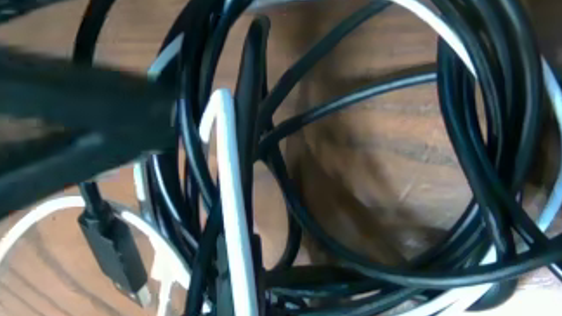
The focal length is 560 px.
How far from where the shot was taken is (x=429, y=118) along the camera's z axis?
161mm

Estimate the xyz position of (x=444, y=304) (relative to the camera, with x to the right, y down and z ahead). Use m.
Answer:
(0.040, 0.036, 0.144)

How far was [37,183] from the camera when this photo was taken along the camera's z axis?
0.105 metres

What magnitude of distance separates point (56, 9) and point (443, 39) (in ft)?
0.715

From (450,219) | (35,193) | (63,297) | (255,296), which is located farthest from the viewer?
(63,297)

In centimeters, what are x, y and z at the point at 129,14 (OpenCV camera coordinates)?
(-6.7, -6.3, 24.4)

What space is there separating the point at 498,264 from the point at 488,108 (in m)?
0.035

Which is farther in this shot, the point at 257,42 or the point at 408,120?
the point at 408,120

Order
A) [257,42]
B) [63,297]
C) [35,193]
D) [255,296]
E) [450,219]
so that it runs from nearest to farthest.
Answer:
1. [255,296]
2. [35,193]
3. [257,42]
4. [450,219]
5. [63,297]

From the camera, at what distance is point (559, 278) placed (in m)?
0.131

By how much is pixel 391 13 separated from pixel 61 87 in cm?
10.4

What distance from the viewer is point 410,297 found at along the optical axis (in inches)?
5.55

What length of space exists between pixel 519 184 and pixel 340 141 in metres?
0.061

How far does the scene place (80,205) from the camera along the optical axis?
0.873 feet

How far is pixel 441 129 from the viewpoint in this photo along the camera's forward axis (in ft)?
0.520

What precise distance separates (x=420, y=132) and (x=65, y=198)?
18.0 cm

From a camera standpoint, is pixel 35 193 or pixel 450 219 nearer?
pixel 35 193

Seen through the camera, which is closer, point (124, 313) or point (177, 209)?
point (177, 209)

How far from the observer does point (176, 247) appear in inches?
5.79

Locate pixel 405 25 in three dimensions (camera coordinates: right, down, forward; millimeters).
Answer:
(35, -38, 165)

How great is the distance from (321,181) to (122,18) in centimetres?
12.7

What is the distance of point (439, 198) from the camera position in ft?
0.521

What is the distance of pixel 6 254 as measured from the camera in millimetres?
315
